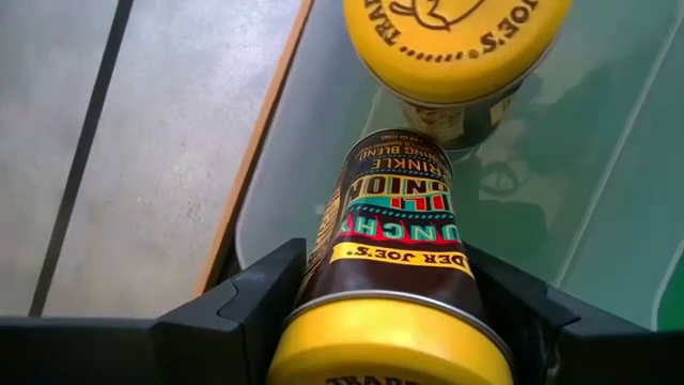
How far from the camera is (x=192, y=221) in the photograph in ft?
4.06

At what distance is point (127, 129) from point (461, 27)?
5.039 feet

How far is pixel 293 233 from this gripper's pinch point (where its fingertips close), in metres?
0.10

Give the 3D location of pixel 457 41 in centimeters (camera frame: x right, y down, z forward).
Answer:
(2.3, -3.2, 7.0)

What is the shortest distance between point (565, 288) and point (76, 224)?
1.72 m

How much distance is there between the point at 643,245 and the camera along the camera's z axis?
0.516 ft

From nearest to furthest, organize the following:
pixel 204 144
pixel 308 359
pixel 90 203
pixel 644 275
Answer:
pixel 308 359, pixel 644 275, pixel 204 144, pixel 90 203

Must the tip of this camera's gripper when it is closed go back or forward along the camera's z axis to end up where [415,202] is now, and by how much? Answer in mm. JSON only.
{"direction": "back", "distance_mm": 18}

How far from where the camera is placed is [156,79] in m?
1.29

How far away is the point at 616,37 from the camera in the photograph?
0.16 m

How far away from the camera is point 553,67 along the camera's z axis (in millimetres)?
164

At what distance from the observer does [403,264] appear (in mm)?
73

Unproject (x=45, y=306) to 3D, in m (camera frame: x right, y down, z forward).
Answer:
(-1.266, 0.464, 1.446)

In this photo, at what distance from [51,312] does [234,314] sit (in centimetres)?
188.7

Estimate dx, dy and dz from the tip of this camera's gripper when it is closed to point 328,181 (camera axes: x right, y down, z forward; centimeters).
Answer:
(-1.9, -2.7, 8.1)

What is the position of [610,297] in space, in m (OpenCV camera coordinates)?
(0.125, 0.048, 0.161)

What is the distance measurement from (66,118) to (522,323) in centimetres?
182.3

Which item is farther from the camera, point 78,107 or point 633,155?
point 78,107

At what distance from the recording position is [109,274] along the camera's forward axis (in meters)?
1.34

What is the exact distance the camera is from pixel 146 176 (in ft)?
4.25

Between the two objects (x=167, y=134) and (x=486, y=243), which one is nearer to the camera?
(x=486, y=243)

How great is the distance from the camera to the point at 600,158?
0.16m

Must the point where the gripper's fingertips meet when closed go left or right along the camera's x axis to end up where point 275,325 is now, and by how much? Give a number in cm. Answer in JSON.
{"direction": "left", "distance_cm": 2.6}

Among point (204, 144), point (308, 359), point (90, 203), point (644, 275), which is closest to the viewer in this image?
point (308, 359)

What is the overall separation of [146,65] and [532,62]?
153.7 cm

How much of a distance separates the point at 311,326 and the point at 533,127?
0.15m

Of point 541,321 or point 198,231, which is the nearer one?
point 541,321
